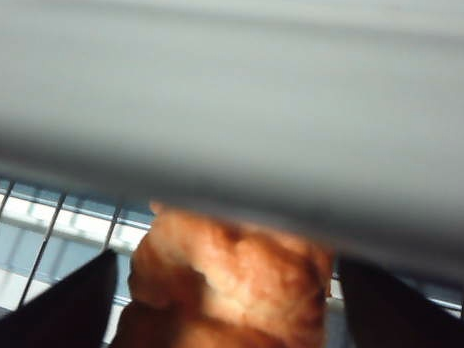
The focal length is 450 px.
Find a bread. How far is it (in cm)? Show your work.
Position in the image: (223, 316)
Opposite edges: (132, 300), (322, 341)
Apparent size = sqrt((322 - 132)^2 + (341 - 300)^2) = 194 px
Real size ≈ 4.3 cm
Depth = focal length * real size / apparent size = 450 * 4.3 / 194 = 10.0 cm
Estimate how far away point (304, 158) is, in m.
0.119
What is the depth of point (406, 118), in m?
0.115
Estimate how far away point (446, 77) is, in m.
0.115
